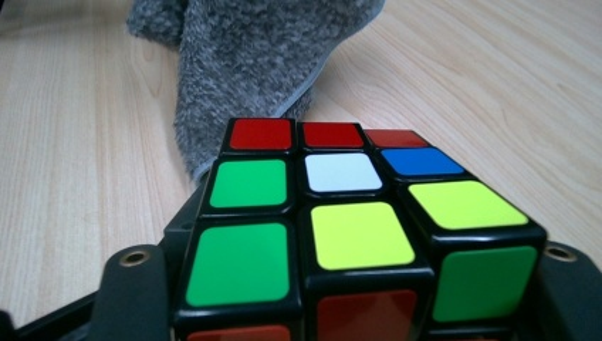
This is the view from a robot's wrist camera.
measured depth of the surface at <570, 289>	5.9 cm
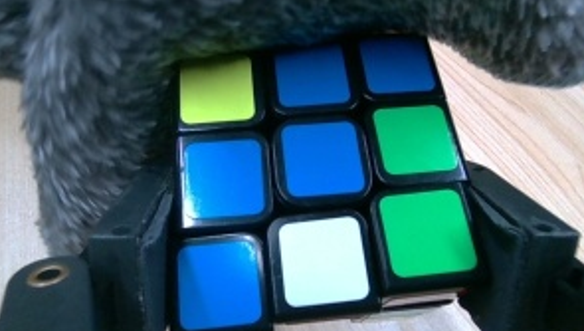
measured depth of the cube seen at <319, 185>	8.1 cm
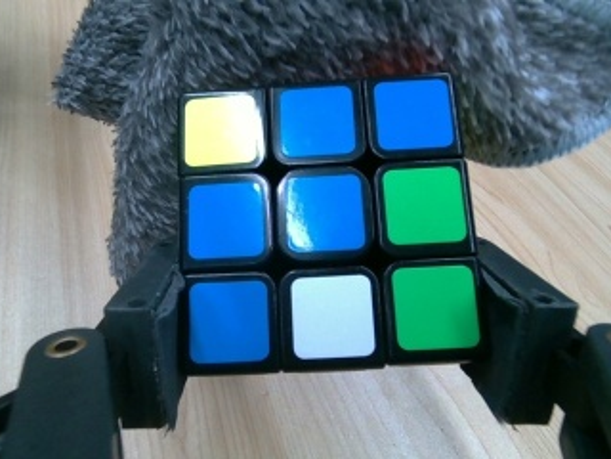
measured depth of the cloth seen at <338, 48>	10.6 cm
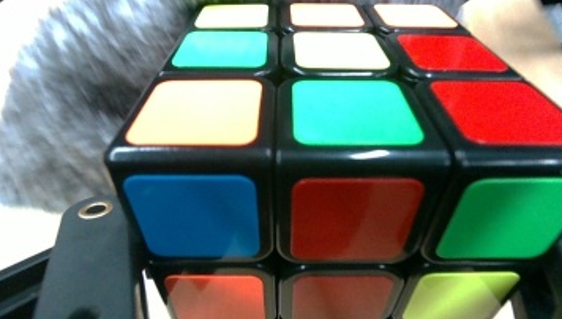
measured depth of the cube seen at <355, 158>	5.3 cm
